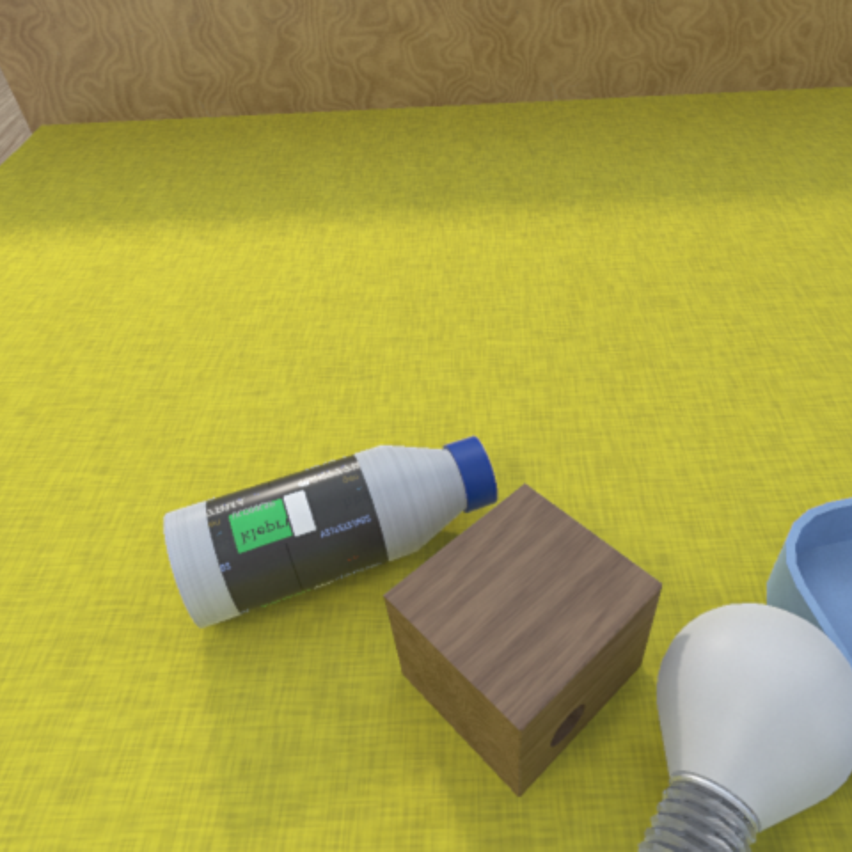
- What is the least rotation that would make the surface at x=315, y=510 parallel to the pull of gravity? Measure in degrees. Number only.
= 65
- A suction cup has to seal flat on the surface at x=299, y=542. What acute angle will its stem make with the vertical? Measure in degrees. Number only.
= 49
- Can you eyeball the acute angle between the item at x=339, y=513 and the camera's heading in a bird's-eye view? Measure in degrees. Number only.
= 75
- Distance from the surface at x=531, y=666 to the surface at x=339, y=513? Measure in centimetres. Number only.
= 9.6
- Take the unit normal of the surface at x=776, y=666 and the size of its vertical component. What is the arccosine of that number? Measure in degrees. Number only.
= 6
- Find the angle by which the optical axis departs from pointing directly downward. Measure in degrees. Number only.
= 45
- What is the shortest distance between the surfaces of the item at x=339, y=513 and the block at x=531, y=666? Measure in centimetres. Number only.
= 2.2
